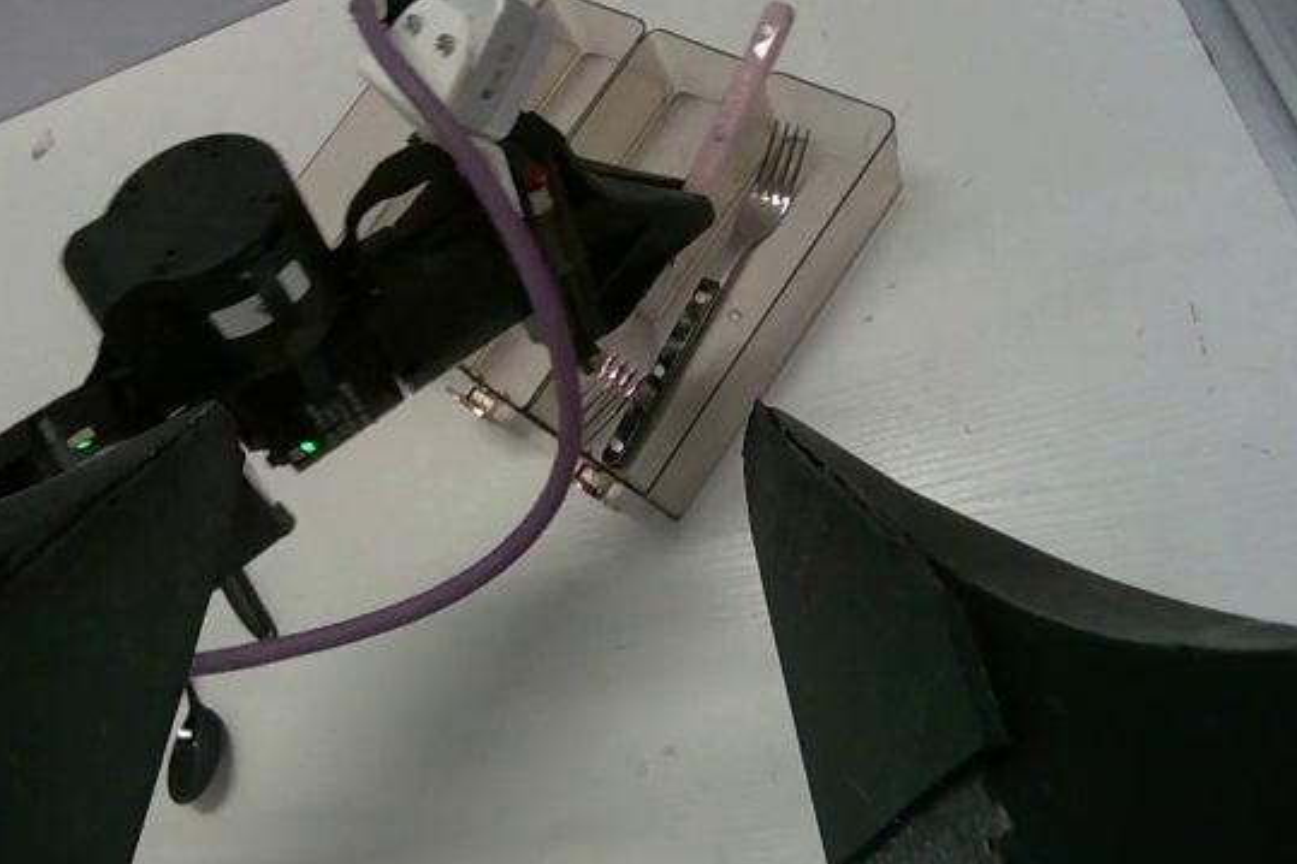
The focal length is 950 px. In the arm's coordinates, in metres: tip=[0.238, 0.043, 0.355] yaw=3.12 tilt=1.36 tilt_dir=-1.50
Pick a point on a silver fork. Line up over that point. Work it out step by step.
Silver fork: at (634, 352)
Where the gripper would land: (818, 658)
Offset right in the image ≈ -0.080 m
Offset up in the image ≈ 0.164 m
Image right, in the arm's axes = (cos(yaw), sin(yaw)) = (cos(3.12), sin(3.12)) = (-1.000, 0.022)
Image up, in the arm's axes = (-sin(yaw), cos(yaw)) = (-0.022, -1.000)
Move = offset right * image right + offset up * image up = -0.080 * (-1.000, 0.022) + 0.164 * (-0.022, -1.000) = (0.076, -0.166) m
New position = tip + move = (0.238, 0.043) + (0.076, -0.166) = (0.314, -0.123) m
Length of the move = sqrt(0.076^2 + (-0.166)^2) = 0.183 m
Lined up to begin with (within 0.02 m)? 0.183 >= 0.02, so no
